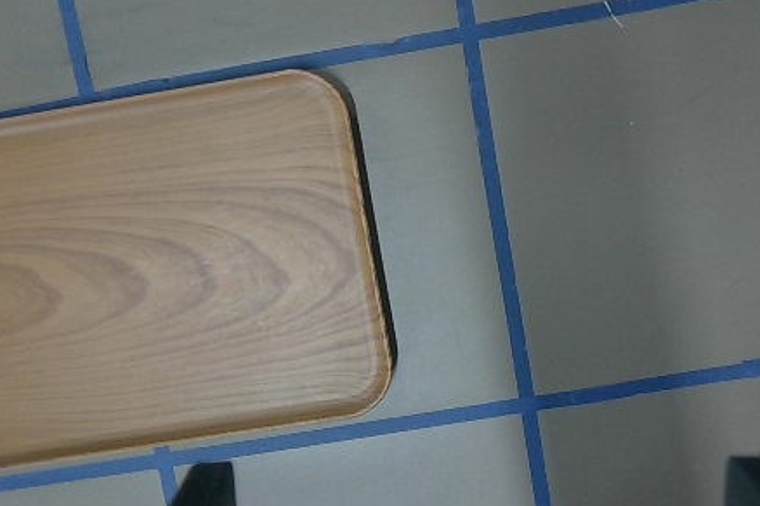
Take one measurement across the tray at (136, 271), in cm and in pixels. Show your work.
Real span ~ 22.2 cm
Edge pixels: (102, 102), (159, 441)
Span in pixels = sqrt((159 - 102)**2 + (441 - 102)**2) = 344 px
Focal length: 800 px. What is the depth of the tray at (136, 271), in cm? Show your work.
Depth = focal length * real span / span in pixels = 800 * 22.2 / 344 = 51.6 cm
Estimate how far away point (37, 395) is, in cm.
52.4
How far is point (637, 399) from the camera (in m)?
0.515
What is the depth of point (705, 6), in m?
0.488
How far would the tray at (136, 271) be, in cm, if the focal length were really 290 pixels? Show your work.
Depth = focal length * real span / span in pixels = 290 * 22.2 / 344 = 18.7 cm
